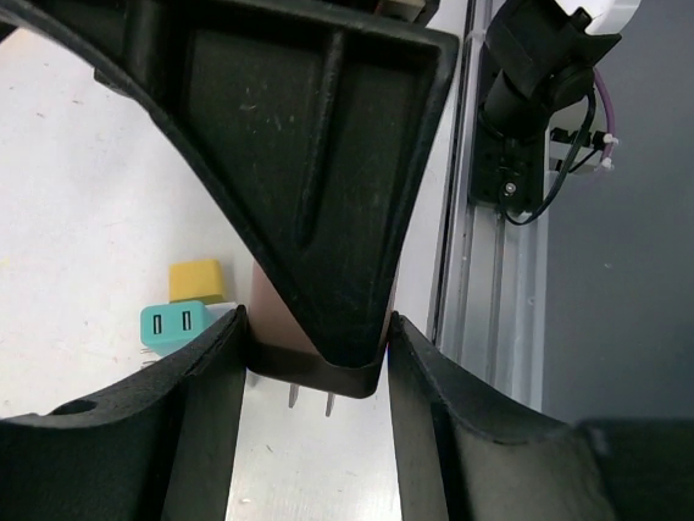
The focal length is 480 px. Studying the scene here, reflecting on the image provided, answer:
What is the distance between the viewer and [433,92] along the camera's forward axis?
0.325 feet

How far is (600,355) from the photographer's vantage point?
1.344ft

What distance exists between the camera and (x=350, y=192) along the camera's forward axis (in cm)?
11.0

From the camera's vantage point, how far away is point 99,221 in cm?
42.5

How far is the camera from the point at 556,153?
474 mm

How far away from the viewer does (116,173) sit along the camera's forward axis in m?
0.443

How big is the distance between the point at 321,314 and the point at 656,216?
0.463m

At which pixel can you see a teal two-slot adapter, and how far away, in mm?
(173, 325), 295 mm

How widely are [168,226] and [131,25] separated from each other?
0.356m

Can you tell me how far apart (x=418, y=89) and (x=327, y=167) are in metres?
0.026

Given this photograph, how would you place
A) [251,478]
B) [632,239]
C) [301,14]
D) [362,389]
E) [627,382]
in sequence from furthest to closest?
[632,239], [627,382], [251,478], [362,389], [301,14]

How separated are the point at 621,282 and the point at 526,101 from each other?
185 millimetres

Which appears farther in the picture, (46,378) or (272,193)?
(46,378)

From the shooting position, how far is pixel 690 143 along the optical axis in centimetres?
49.3

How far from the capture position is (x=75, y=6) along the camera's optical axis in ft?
0.307

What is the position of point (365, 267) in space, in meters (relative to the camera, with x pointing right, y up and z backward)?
(0.004, -0.002, -0.113)

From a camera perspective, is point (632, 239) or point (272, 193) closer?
point (272, 193)

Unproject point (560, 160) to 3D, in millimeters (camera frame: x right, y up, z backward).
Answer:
(211, 99, -473)
